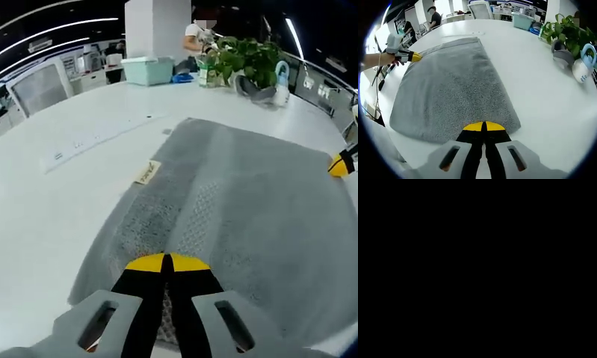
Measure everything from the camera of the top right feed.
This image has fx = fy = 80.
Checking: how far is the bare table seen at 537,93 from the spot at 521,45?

224 millimeters

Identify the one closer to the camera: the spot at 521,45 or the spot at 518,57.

The spot at 518,57

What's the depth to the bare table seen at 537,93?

143 millimeters

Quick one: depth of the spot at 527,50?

241 millimeters

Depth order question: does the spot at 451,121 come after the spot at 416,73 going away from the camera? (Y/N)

N

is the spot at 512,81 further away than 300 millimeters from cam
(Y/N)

N

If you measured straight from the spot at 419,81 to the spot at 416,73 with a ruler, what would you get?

53 millimeters

